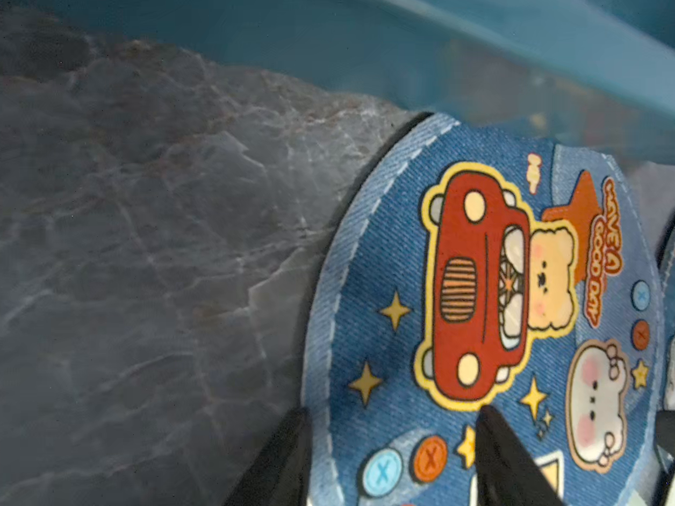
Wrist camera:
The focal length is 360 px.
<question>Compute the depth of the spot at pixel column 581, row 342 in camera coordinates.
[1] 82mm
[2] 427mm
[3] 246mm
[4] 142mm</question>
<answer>[4] 142mm</answer>
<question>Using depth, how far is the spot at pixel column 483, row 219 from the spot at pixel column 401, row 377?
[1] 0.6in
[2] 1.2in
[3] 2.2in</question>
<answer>[3] 2.2in</answer>
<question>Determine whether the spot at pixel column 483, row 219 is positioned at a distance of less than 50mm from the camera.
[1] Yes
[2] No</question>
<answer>[2] No</answer>
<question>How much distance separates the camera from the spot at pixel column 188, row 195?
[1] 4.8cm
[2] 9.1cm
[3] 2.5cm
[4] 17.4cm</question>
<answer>[2] 9.1cm</answer>
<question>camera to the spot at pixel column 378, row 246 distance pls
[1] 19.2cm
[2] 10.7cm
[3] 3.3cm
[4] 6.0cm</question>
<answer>[2] 10.7cm</answer>
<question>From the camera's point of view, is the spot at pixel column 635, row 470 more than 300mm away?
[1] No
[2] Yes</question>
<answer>[1] No</answer>
